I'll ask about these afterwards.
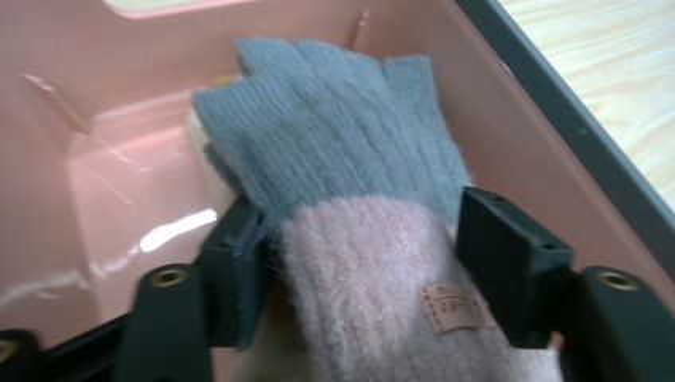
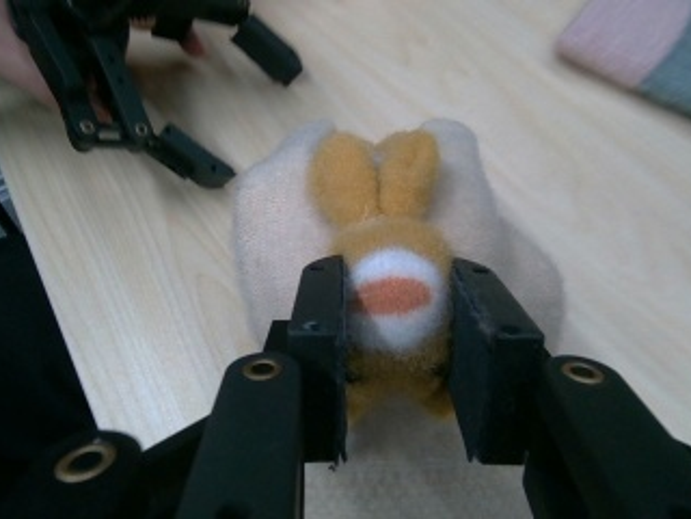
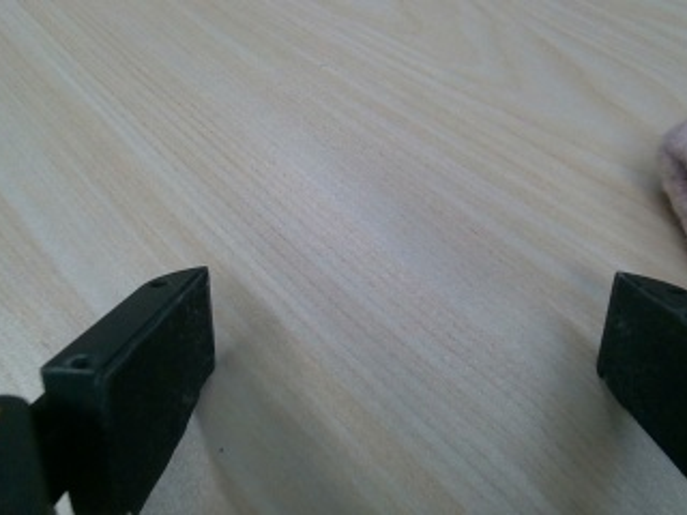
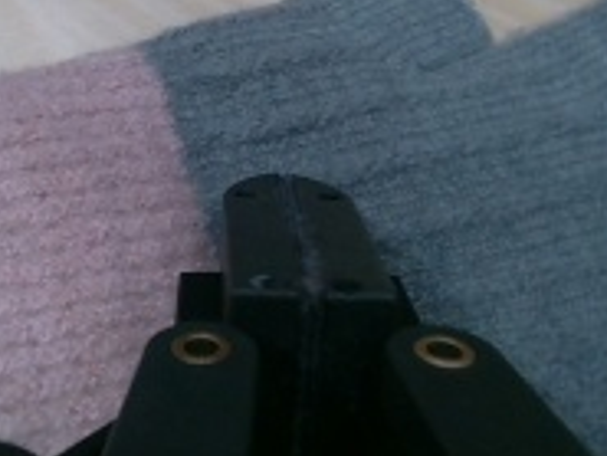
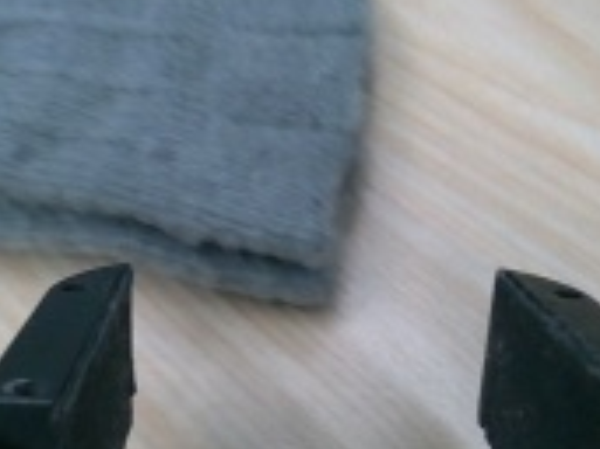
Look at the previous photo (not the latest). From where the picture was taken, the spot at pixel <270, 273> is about 78 mm away.
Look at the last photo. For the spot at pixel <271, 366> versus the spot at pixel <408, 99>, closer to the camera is the spot at pixel <271, 366>.
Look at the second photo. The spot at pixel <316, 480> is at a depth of 181 mm.
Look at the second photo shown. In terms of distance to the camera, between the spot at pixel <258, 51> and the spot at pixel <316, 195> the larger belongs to the spot at pixel <258, 51>.
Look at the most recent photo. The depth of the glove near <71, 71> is 145 mm.
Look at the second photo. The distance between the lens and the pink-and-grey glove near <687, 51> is 247 mm.
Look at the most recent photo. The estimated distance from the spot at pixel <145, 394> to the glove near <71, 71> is 64 mm.
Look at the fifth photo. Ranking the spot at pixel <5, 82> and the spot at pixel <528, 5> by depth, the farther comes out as the spot at pixel <528, 5>.
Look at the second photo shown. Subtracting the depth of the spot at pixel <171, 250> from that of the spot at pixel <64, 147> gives 40 mm.
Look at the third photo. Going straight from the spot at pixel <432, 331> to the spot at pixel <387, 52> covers 93 mm.
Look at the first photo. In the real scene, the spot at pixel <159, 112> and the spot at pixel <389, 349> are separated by 171 mm, point to point.
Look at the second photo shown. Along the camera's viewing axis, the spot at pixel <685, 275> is 206 mm out.
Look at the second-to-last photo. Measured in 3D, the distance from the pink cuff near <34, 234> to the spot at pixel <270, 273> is 40 mm.
